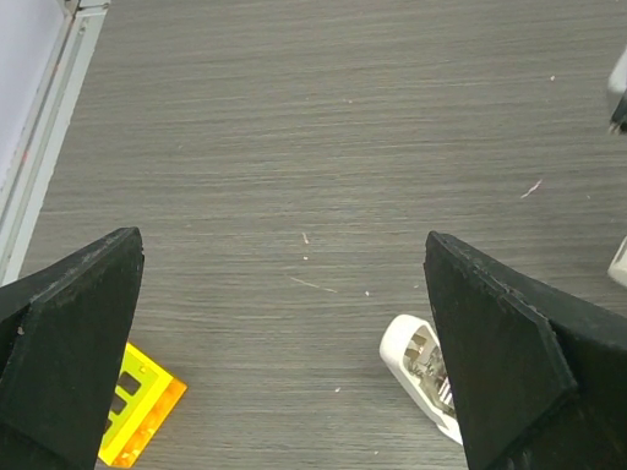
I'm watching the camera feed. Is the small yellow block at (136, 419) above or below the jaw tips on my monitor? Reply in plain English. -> In the image, the small yellow block at (136, 419) is below the jaw tips.
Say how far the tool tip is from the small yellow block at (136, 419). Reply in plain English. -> The small yellow block at (136, 419) lies roughly 25.3cm from the fingertips.
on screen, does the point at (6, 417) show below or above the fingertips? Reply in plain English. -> The point at (6, 417) appears below the fingertips in the picture.
